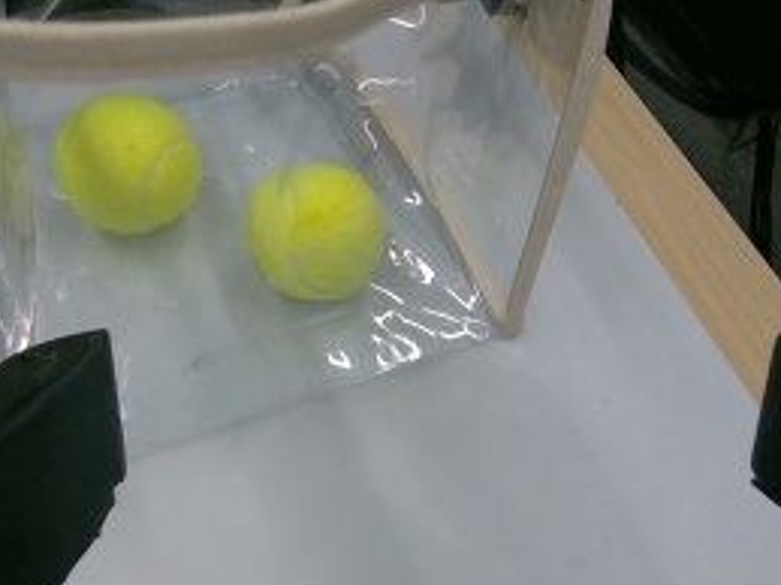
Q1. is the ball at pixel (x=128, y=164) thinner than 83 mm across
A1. Yes.

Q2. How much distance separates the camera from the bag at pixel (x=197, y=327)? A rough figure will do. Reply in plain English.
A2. It's 321 mm away.

